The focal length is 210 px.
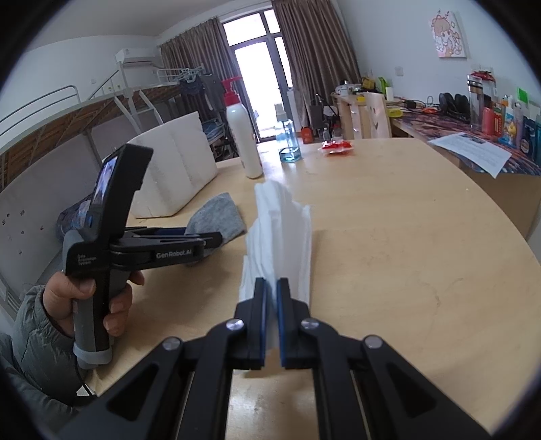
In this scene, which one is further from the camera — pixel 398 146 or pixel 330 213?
pixel 398 146

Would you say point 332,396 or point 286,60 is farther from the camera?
point 286,60

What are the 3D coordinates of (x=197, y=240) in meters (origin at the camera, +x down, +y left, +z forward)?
(0.008, 0.064, 0.173)

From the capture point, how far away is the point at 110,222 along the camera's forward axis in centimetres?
12.1

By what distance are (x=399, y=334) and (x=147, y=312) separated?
0.778 feet

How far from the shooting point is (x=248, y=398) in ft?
0.35

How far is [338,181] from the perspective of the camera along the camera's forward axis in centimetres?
30.2

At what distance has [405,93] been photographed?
1230mm

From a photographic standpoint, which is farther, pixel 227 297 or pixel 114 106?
pixel 114 106

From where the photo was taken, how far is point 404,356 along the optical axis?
3.89 inches

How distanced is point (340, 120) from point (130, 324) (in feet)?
9.32

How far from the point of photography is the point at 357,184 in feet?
0.94

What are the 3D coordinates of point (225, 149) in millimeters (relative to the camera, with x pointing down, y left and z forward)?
(-1368, 762, 3238)

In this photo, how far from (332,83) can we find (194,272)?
11.679 feet

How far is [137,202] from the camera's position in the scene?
0.36 metres

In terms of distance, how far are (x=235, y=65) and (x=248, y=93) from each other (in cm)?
61.0

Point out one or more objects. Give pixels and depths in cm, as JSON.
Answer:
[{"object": "white paper napkin", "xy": [280, 229], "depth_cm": 13.4}]

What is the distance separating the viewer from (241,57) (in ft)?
8.79
